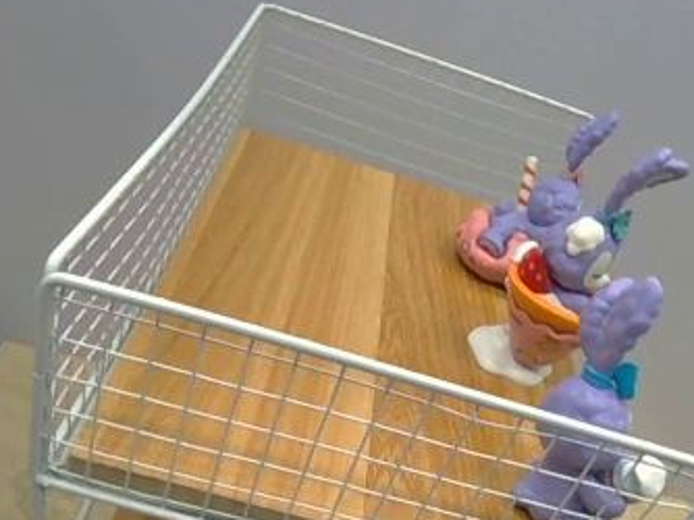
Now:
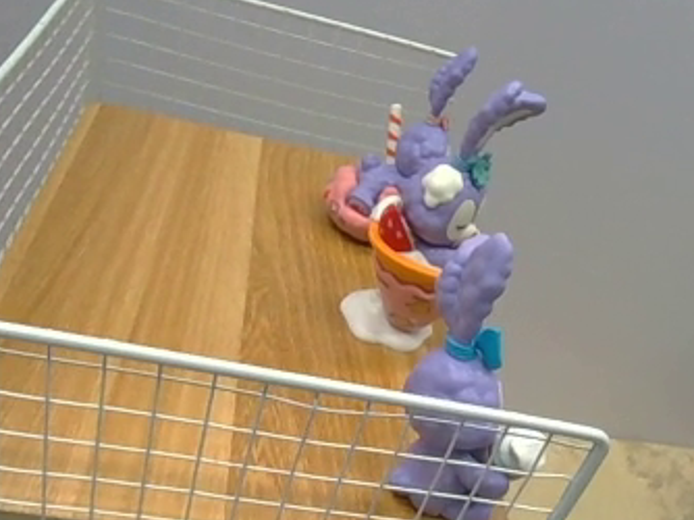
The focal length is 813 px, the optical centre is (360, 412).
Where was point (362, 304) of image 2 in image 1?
[489, 338]
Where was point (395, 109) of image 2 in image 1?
[531, 161]
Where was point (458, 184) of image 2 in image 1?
[600, 236]
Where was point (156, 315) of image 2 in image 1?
[302, 326]
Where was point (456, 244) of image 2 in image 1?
[590, 291]
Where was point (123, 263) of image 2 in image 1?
[273, 276]
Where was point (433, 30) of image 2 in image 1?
[551, 87]
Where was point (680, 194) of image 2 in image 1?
out of view
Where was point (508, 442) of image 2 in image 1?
[634, 468]
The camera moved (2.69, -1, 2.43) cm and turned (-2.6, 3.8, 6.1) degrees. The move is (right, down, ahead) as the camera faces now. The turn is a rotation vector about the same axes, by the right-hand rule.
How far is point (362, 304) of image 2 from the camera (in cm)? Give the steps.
Same point in image 1: (489, 338)
Lens distortion: small
Without the rotation = (489, 338) rotated by (2.6, -3.8, -6.1) degrees = (424, 291)
Disparity in x = 424 - 362 = 62 px
Pixels from centre = 424 - 360 = 64 px
Depth = (focal length * move right - pixels from centre * move ahead) / disparity = (813 * 2.69 - 64 * 2.43) / 62 = (2186.97 - 155.52) / 62 = 2031.45 / 62 = 32.8 cm
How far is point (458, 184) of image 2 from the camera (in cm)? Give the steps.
Same point in image 1: (600, 236)
Lens distortion: small
Without the rotation = (600, 236) rotated by (2.6, -3.8, -6.1) degrees = (523, 179)
Disparity in x = 523 - 458 = 65 px
Pixels from centre = 523 - 360 = 163 px
Depth = (focal length * move right - pixels from centre * move ahead) / disparity = (813 * 2.69 - 163 * 2.43) / 65 = (2186.97 - 396.09) / 65 = 1790.88 / 65 = 27.6 cm
